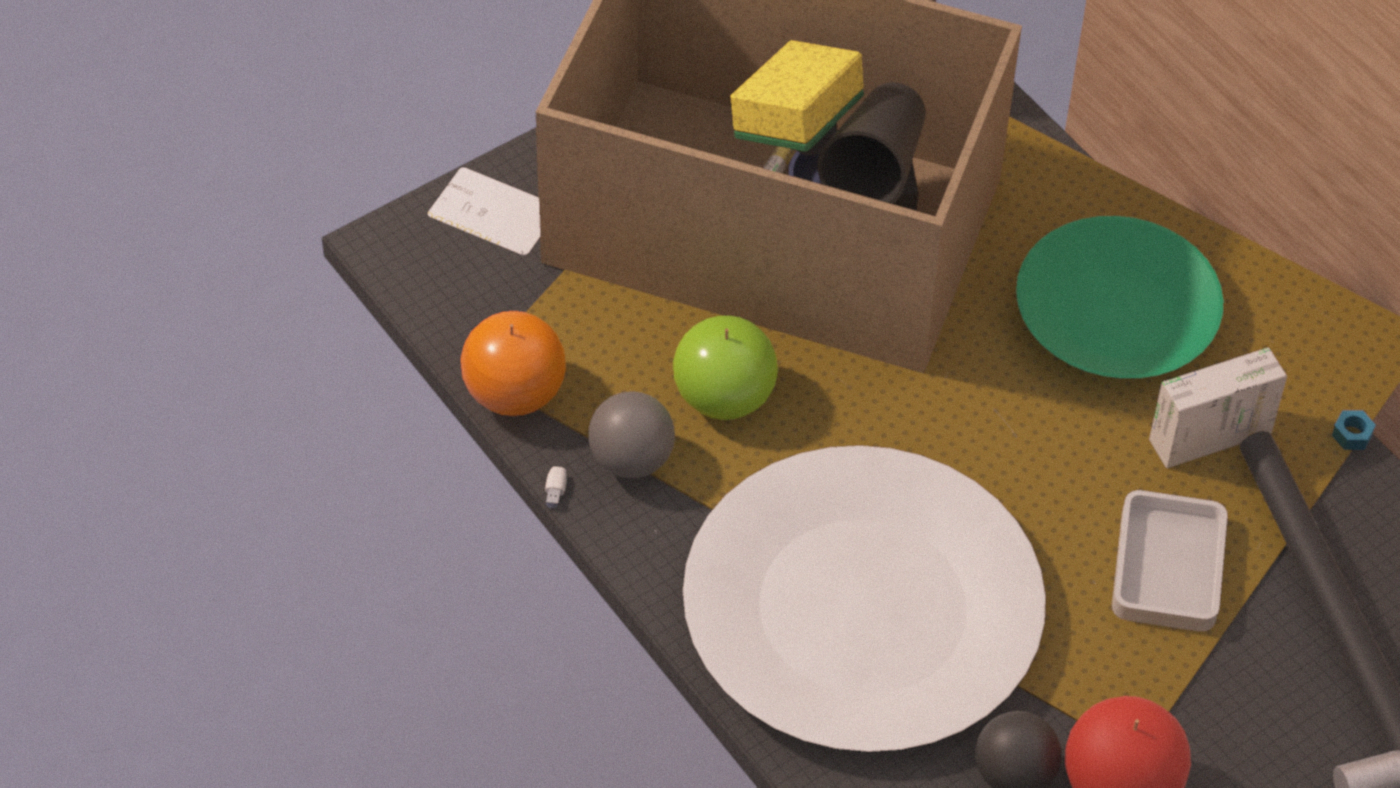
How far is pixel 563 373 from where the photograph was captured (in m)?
2.28

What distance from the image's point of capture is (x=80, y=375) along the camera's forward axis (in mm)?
3264

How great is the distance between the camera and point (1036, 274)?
236.9cm

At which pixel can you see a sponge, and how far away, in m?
(797, 96), 2.267 m

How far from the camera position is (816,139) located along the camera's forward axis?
2.28 meters

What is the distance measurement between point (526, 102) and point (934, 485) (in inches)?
52.97

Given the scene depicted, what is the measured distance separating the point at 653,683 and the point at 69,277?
2.579 ft

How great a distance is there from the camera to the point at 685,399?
89.97 inches

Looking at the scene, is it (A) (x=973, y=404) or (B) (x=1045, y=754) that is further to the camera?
(A) (x=973, y=404)

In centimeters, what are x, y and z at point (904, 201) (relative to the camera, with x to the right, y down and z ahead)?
(15.2, -14.3, 237.0)

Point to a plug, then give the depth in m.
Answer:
(555,486), 2.259 m

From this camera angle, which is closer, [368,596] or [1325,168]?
[1325,168]

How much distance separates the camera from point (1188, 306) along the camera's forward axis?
7.753ft

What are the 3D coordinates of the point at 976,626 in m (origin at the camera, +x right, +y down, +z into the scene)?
(0.190, 0.160, 2.197)

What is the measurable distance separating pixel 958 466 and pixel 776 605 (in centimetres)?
18.0

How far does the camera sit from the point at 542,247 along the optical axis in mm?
2374

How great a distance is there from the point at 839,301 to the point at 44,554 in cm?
113.9

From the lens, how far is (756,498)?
88.43 inches

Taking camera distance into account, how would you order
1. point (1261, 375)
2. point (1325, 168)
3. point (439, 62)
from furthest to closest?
1. point (439, 62)
2. point (1325, 168)
3. point (1261, 375)
